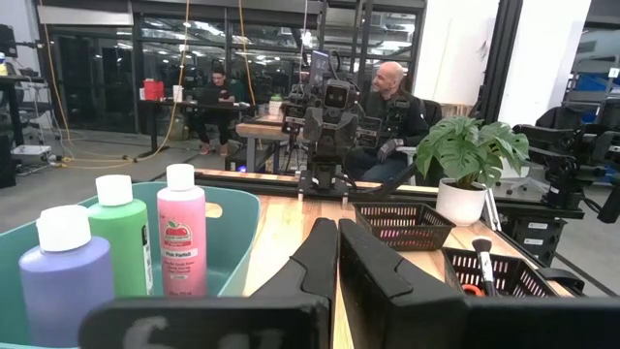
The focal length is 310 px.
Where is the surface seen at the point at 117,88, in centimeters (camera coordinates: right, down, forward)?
(-274.1, -125.0, 438.4)

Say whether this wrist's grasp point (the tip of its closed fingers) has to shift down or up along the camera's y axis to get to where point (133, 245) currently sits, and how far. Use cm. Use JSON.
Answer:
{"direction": "down", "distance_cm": 4.4}

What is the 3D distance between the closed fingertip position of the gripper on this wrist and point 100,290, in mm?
203

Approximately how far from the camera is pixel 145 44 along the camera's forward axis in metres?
4.173

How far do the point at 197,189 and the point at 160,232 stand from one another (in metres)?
0.059

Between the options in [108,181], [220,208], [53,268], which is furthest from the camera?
[220,208]

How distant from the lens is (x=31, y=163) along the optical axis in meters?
3.383

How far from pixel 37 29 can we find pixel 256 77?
2.639 metres

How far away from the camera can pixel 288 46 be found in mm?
4162

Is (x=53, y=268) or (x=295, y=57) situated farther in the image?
(x=295, y=57)

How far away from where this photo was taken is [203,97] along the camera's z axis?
3.856 m

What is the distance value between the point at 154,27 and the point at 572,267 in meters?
5.111

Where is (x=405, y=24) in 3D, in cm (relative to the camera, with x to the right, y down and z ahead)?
(122.7, -201.0, 410.7)

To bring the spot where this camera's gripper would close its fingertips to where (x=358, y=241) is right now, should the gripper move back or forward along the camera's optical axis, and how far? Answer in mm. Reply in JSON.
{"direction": "back", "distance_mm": 25}

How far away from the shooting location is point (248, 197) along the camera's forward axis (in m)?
0.410

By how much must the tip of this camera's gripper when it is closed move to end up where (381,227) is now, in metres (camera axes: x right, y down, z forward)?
(0.102, 0.062, 0.399)

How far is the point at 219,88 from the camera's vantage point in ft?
12.631

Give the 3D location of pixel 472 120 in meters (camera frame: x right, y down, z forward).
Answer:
(0.316, -0.112, 0.616)

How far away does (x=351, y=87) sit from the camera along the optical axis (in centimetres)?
59.3

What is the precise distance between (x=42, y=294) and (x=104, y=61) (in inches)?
203.31

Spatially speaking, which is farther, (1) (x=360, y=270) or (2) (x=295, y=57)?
(2) (x=295, y=57)

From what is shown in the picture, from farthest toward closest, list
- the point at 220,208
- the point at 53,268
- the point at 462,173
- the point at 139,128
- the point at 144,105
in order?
the point at 139,128, the point at 144,105, the point at 462,173, the point at 220,208, the point at 53,268

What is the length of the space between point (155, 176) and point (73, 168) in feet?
3.915

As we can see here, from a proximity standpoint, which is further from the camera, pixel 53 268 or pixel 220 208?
pixel 220 208

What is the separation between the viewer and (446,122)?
63.3 cm

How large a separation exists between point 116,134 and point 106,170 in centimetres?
141.6

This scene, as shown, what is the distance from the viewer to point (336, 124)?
1.958ft
